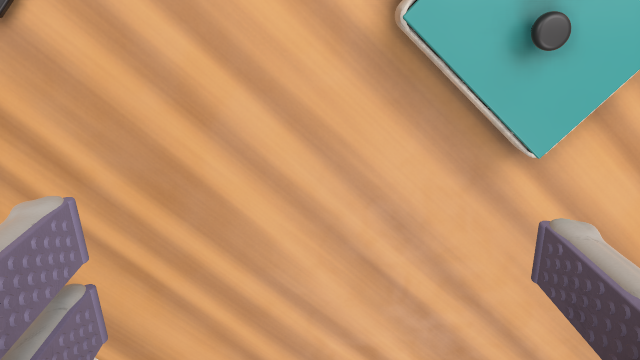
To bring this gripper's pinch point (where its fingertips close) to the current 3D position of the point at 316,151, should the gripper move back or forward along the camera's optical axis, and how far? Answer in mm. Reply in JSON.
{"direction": "forward", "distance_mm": 211}

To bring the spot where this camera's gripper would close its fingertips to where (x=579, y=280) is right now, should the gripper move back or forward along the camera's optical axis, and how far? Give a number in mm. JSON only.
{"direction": "back", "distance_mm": 20}

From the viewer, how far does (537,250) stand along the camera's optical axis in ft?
0.423

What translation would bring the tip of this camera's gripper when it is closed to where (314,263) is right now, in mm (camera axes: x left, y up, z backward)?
(3, -44, -244)

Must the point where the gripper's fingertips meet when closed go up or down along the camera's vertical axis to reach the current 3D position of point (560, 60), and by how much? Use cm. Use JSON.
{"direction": "up", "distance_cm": 9.6}

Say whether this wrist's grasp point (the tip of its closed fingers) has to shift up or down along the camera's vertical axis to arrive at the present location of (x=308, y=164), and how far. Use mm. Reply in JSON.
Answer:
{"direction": "up", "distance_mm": 33}

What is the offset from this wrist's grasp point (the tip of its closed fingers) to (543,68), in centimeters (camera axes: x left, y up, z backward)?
(-14.1, 9.1, -16.7)

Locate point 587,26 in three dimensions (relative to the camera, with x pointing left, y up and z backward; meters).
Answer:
(-0.162, 0.093, -0.290)

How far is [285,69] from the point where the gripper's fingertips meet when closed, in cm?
21.4

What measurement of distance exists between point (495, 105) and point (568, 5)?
0.230 feet

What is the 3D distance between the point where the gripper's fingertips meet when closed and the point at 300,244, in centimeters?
24.0

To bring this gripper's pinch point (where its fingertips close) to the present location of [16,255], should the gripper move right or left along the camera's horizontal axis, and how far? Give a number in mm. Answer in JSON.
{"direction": "left", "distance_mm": 61}

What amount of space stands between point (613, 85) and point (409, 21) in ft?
0.456

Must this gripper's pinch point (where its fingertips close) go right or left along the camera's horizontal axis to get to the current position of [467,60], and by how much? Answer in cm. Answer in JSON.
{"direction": "right", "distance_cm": 9.2}

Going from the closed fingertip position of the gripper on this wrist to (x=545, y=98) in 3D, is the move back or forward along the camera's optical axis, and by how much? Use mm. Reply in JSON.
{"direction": "forward", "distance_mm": 174}

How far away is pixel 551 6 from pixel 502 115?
6.9 cm

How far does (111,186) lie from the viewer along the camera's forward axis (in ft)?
1.133

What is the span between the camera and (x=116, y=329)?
0.390m

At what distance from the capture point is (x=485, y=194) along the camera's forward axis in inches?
14.17

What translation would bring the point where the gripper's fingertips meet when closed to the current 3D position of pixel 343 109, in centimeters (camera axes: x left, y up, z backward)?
(-1.8, 7.1, -20.1)
